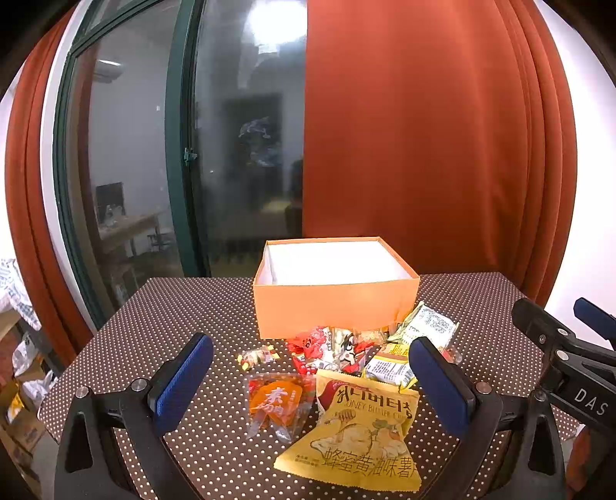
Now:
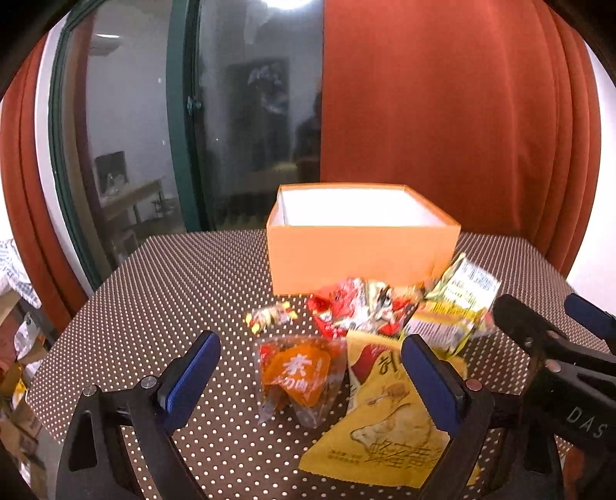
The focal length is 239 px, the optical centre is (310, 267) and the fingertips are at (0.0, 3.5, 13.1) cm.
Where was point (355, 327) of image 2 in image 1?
[323, 367]
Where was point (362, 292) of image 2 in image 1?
[329, 339]
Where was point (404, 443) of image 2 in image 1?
[350, 452]
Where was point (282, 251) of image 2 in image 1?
[266, 305]
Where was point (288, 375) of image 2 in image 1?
[269, 402]
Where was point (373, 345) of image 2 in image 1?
[334, 381]
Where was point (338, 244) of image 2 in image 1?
[312, 299]
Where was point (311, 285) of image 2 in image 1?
[291, 331]
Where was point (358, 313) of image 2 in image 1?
[326, 356]
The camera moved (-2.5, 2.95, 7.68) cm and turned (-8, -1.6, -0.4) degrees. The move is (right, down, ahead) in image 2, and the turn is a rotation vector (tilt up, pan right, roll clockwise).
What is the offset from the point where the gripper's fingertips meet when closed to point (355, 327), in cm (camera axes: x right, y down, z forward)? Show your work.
Match in image 1: (323, 367)
Lens distortion: small
With the camera's turn undone = (323, 367) rotated by (8, 1.6, 0.4) degrees = (328, 330)
Disparity in x = 328 - 355 = -27 px
Pixels from centre = 328 - 310 = 18 px
Depth = (focal length × move right - pixels from centre × move ahead) / disparity = (239 × (-2.5) - 18 × 7.68) / (-27) = (-597.5 - 138.24) / (-27) = -735.74 / (-27) = 27.2 cm
Right of the camera ≈ 5.4 cm
Down from the camera ≈ 7.1 cm
From the fingertips = (right, down, depth) - fingertips = (5.4, 7.1, 27.2) - (0.0, 3.5, 13.1) = (5.4, 3.6, 14.1) cm
Is that point where the fingertips would close? no
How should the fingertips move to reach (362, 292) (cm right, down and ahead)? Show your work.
Match in image 1: (329, 339)
Lens distortion: small
With the camera's turn undone = (329, 339) rotated by (8, 1.6, 0.4) degrees = (335, 304)
Disparity in x = 335 - 362 = -27 px
Pixels from centre = 335 - 310 = 25 px
Depth = (focal length × move right - pixels from centre × move ahead) / disparity = (239 × (-2.5) - 25 × 7.68) / (-27) = (-597.5 - 192) / (-27) = -789.5 / (-27) = 29.2 cm
Right of the camera ≈ 6.5 cm
Down from the camera ≈ 3.2 cm
From the fingertips = (right, down, depth) - fingertips = (6.5, 3.2, 29.2) - (0.0, 3.5, 13.1) = (6.5, -0.3, 16.1) cm
Is that point where the fingertips would close? no
